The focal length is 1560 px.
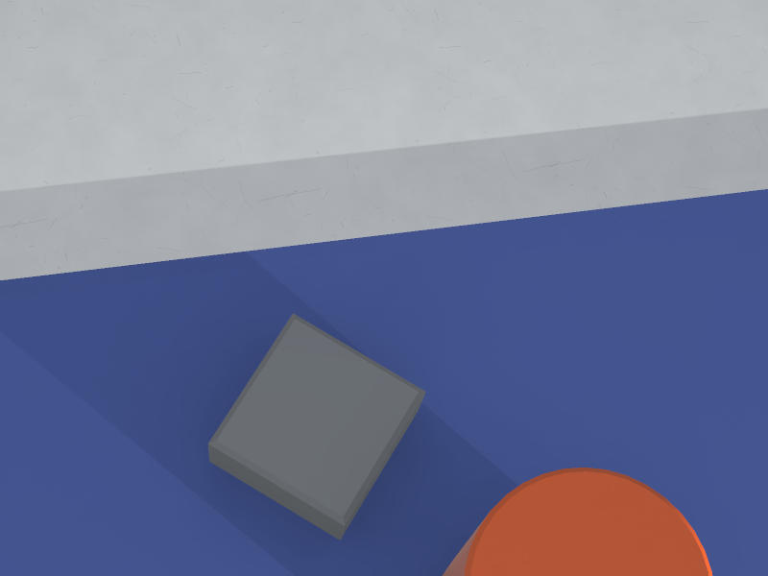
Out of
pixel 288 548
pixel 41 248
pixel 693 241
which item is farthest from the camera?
pixel 41 248

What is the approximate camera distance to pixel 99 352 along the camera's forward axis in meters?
0.35

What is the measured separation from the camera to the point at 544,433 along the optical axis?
1.173 feet

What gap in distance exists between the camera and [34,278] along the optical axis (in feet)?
1.18

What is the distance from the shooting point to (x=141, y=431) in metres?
0.35

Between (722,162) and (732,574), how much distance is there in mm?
1796

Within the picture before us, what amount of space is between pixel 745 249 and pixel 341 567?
125mm

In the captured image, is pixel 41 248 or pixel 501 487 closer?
pixel 501 487

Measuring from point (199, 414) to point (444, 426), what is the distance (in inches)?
2.20

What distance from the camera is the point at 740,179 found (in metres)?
2.08

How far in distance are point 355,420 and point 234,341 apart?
4.0cm

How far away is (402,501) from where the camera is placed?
349 millimetres

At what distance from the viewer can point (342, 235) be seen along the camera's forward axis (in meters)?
2.01

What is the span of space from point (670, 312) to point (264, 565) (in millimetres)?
113

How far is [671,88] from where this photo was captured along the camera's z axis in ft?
6.96

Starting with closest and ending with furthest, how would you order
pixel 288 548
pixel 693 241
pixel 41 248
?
pixel 288 548, pixel 693 241, pixel 41 248

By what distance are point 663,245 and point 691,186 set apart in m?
1.74

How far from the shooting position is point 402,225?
2.02m

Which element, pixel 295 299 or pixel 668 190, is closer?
pixel 295 299

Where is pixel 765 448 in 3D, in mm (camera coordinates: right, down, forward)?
(89, 37, 361)

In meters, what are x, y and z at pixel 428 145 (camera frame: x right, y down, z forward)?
(0.059, -0.189, 2.061)

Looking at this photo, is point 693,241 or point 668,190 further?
point 668,190

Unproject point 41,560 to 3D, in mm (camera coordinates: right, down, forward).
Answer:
(-74, 59, 338)
